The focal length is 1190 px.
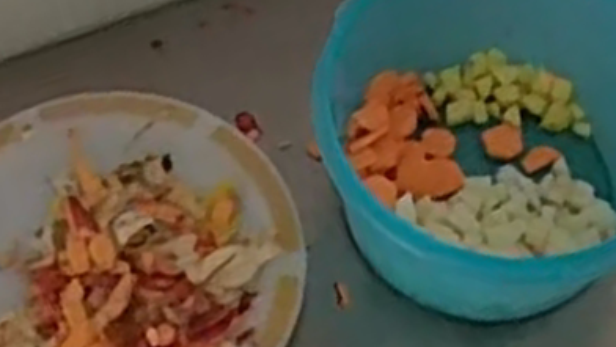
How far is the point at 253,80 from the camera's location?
742mm

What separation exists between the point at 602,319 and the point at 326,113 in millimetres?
205

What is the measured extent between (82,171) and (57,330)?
0.324 ft

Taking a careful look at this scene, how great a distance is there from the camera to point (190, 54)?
29.48 inches

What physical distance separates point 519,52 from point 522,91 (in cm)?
2.4

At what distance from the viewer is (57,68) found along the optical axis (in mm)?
744

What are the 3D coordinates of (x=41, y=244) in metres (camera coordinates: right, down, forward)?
(-0.148, 0.039, 0.670)

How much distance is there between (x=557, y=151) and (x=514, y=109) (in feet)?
0.12

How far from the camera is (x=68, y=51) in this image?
29.46 inches

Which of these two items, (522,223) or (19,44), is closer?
(522,223)

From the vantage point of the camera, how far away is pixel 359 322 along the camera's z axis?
0.67m

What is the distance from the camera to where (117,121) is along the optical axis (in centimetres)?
71.1

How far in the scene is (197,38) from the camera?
754 mm

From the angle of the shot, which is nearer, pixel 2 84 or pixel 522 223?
pixel 522 223

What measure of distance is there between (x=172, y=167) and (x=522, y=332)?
22.5 centimetres

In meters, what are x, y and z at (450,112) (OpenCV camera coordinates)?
(0.087, -0.037, 0.721)

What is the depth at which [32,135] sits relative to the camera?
0.70 meters

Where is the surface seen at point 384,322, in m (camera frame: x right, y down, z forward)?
(0.043, 0.085, 0.673)

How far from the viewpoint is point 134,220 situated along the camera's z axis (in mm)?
671

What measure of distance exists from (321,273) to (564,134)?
177mm
